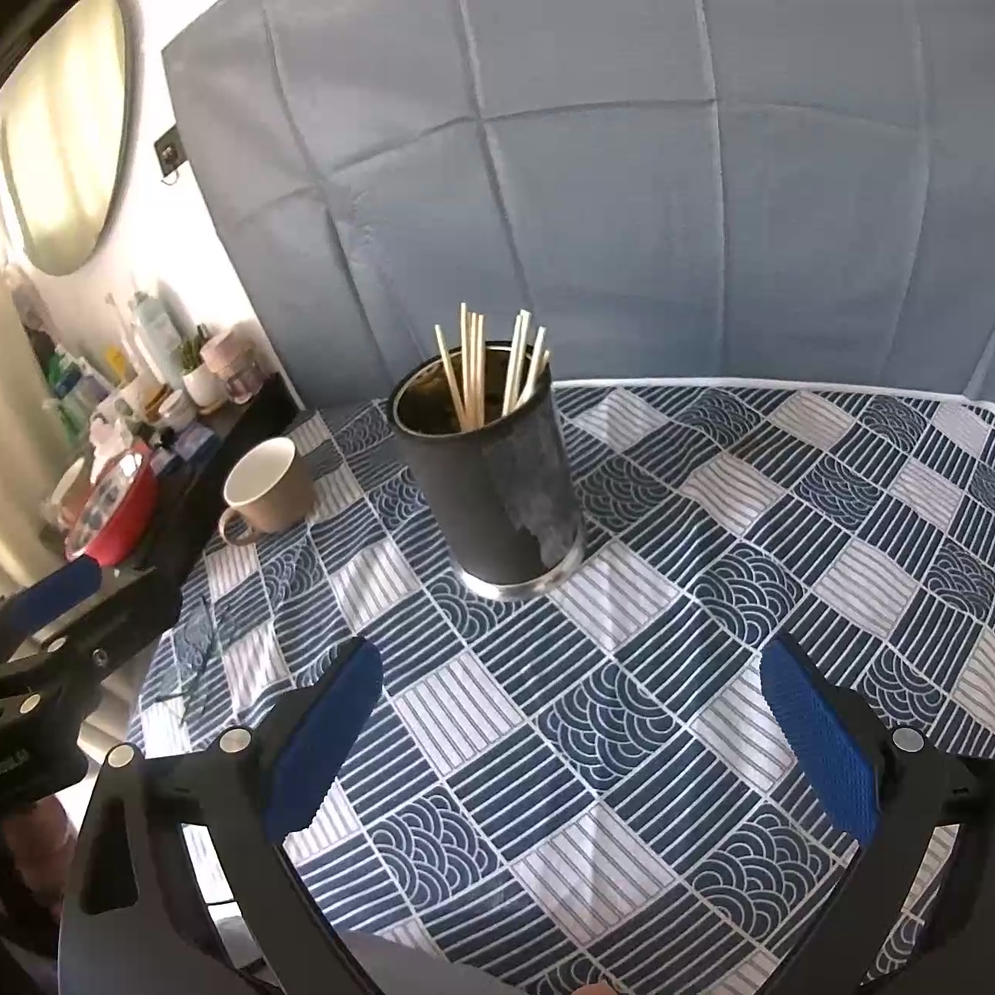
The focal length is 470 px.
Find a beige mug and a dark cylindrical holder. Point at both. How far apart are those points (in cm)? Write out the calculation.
Beige mug: at (270, 492), depth ≈ 40.9 cm
Dark cylindrical holder: at (496, 485), depth ≈ 28.5 cm
Offset in the image plane ≈ 25.5 cm
Depth offset = 40.9 − 28.5 = 12.4 cm
Distance = √(offset in the image plane² + depth offset²) = √(25.5² + 12.4²) = 28.4 cm
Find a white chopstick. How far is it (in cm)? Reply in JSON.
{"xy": [445, 353], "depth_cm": 31.4}
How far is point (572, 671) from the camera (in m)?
0.323
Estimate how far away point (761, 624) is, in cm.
32.0
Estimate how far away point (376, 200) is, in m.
0.384
